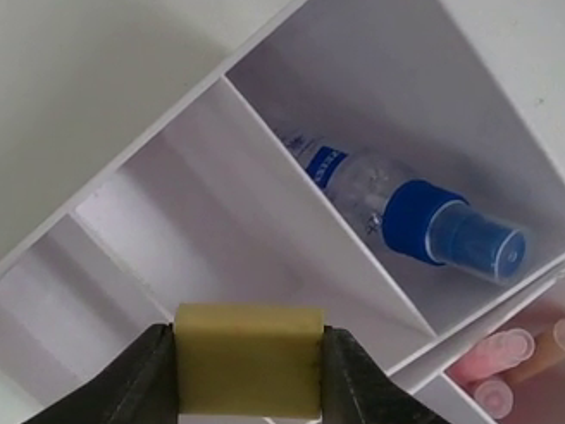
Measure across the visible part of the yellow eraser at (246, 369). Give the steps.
True size ~ 2.4 cm
Opposite edges: (245, 414), (249, 305)
Apparent size = sqrt((249 - 245)**2 + (414 - 305)**2) = 109 px
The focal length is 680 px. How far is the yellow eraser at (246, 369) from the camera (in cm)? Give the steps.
Distance from the camera = focal length * true size / apparent size = 680 * 2.4 / 109 = 15.0 cm
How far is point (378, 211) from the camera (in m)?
0.205
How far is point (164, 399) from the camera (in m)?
0.122
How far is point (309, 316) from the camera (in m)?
0.143
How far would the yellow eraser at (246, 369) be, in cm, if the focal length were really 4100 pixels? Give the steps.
Distance from the camera = focal length * true size / apparent size = 4100 * 2.4 / 109 = 90.3 cm
